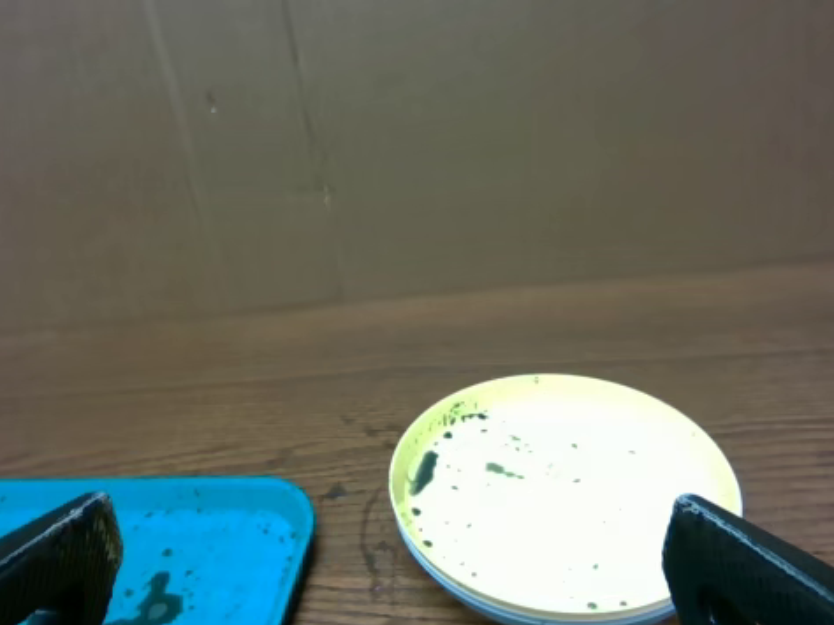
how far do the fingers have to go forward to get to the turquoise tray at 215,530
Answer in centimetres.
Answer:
Looks like 19.3 cm.
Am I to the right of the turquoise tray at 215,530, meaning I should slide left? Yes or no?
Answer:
Yes
